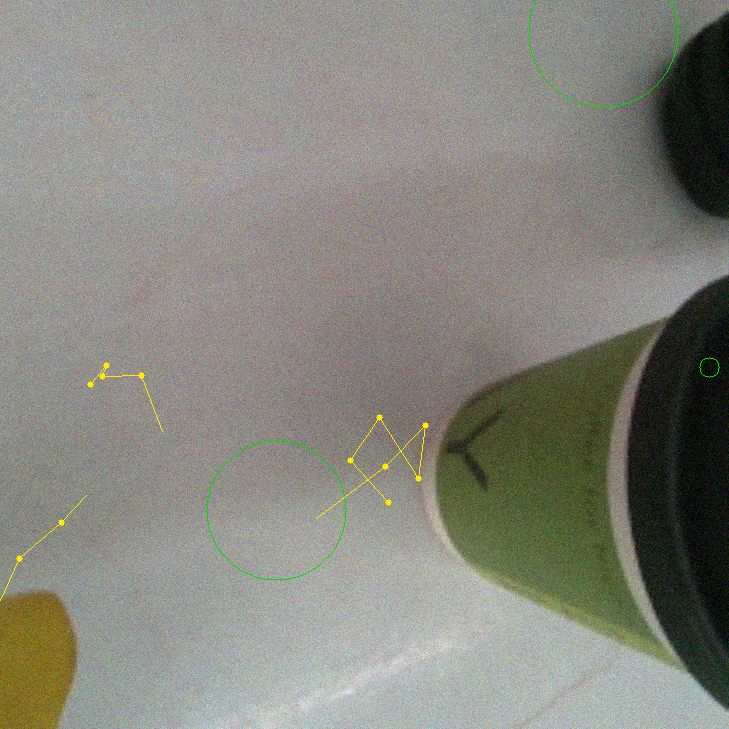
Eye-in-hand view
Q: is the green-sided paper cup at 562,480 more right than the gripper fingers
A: Yes
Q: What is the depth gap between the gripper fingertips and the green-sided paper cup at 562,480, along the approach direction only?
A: Approximately 4.1 cm
